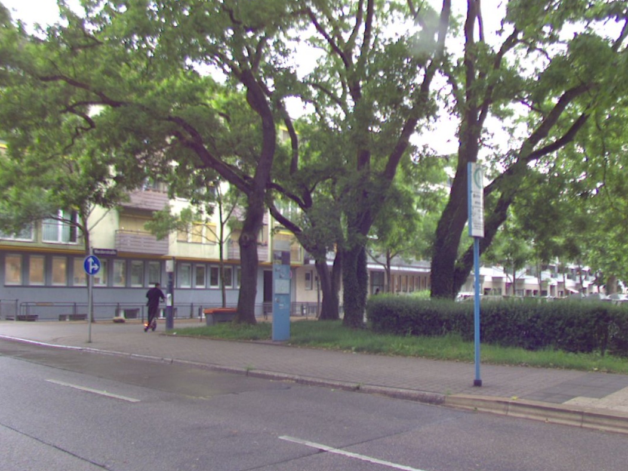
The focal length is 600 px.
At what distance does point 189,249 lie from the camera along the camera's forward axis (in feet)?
139

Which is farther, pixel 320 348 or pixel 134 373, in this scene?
pixel 320 348

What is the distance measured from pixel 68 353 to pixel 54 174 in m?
13.5

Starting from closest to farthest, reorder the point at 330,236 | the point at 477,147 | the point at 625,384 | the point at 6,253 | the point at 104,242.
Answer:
the point at 625,384
the point at 330,236
the point at 477,147
the point at 6,253
the point at 104,242

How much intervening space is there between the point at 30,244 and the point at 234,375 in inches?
1066

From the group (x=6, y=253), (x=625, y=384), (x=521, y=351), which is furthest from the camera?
(x=6, y=253)

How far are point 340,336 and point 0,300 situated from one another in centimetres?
2577

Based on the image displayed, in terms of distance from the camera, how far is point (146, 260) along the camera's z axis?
40790 millimetres

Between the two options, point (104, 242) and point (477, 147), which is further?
point (104, 242)

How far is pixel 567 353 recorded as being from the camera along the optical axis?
37.3 feet

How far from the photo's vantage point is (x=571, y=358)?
1155 centimetres

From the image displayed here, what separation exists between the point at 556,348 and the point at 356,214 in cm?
965

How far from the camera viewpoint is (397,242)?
3429cm

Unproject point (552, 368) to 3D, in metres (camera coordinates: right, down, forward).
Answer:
(4.44, 2.39, 10.76)

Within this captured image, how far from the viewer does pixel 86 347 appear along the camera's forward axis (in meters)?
17.2

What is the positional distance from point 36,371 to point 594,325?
39.3 feet

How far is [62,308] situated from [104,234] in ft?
16.5

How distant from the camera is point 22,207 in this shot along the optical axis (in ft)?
81.6

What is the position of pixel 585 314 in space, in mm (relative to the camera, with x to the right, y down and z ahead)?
(6183, 1750, 13198)

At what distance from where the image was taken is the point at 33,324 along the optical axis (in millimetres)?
28560

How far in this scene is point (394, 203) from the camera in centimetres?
1908

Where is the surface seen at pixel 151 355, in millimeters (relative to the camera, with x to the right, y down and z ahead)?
(-4010, 2899, 14803)

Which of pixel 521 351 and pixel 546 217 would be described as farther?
pixel 546 217
